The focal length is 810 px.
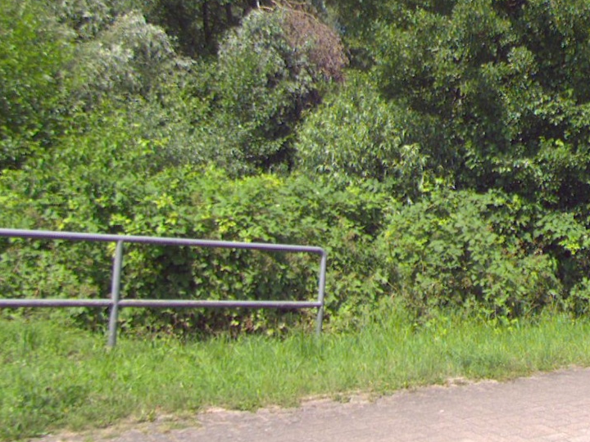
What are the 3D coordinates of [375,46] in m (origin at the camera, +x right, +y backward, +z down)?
(1.18, -11.70, -2.43)

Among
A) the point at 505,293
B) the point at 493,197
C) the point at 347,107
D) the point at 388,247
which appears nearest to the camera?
the point at 505,293

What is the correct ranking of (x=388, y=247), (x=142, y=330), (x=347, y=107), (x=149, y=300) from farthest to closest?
(x=347, y=107), (x=388, y=247), (x=142, y=330), (x=149, y=300)

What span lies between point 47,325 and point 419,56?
639 centimetres

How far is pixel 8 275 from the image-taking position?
7.97 metres

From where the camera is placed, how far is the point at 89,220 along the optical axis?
788 centimetres

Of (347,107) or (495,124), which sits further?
(347,107)

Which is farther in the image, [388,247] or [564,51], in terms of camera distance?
[564,51]

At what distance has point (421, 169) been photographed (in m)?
11.7

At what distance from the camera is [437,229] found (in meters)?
9.67

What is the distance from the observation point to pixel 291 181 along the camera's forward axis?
10244mm

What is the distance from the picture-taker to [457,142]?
12.2 metres

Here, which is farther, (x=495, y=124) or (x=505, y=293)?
(x=495, y=124)

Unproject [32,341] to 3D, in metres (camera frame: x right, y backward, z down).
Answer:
(-2.00, -6.62, 0.90)

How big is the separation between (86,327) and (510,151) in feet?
19.8

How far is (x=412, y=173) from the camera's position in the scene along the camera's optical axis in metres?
11.7

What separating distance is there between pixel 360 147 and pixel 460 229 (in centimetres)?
234

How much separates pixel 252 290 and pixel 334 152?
3626 millimetres

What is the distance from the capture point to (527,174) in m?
11.3

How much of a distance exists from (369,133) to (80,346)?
20.4 feet

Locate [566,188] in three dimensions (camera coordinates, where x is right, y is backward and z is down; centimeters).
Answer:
(415, -1197, -47)

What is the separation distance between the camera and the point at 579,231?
10295mm

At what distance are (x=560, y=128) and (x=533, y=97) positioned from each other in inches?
34.0
